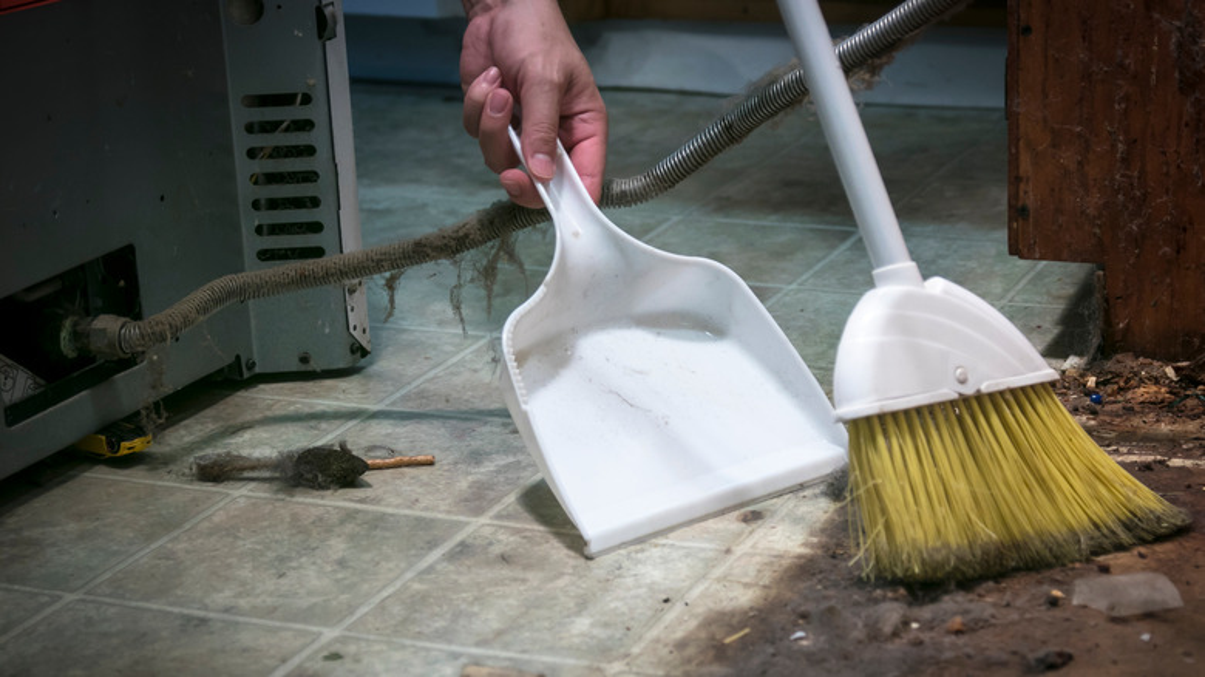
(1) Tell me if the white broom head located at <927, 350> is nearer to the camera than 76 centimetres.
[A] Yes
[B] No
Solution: [B] No
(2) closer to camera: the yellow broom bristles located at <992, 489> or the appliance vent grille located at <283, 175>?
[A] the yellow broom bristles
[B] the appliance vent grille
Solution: [A] the yellow broom bristles
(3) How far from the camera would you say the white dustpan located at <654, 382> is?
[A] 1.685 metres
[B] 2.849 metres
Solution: [A] 1.685 metres
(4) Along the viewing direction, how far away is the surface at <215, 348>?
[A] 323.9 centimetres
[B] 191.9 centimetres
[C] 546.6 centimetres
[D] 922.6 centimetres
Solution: [B] 191.9 centimetres
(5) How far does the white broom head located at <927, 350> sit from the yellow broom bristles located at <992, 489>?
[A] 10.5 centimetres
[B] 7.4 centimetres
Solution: [A] 10.5 centimetres
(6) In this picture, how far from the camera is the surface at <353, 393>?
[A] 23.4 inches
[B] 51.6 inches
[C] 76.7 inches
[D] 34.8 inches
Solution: [C] 76.7 inches
